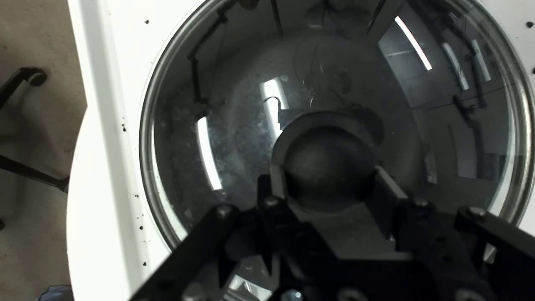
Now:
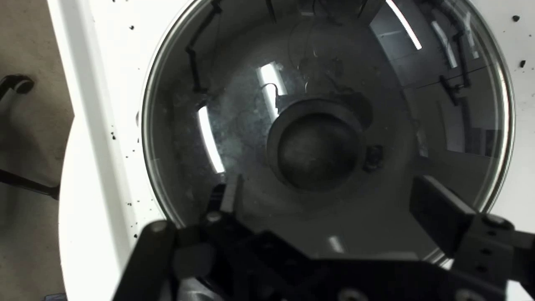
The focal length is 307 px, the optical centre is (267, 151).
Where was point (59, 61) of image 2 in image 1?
[72, 55]
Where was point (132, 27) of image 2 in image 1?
[147, 22]
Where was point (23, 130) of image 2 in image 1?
[34, 121]
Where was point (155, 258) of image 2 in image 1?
on the gripper
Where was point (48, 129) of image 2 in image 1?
[58, 122]
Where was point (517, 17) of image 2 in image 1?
[531, 24]
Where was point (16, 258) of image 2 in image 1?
[22, 248]
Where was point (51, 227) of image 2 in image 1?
[57, 218]
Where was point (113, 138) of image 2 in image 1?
[124, 130]
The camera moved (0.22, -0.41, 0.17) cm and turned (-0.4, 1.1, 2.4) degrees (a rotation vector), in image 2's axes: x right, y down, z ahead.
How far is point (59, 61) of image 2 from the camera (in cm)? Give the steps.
In image 1: (72, 55)
Lens distortion: small
Without the rotation = (72, 55) rotated by (0.4, -1.1, -2.4) degrees = (59, 60)
Shift in y = 60 − 61 = -1 px, too small to triangulate
Estimated depth ≈ 114.6 cm
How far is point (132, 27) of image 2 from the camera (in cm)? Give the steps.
In image 1: (147, 22)
Lens distortion: small
Without the rotation = (147, 22) rotated by (0.4, -1.1, -2.4) degrees = (134, 24)
Shift in y = 24 − 27 = -3 px, too small to triangulate
Estimated depth ≈ 34.3 cm
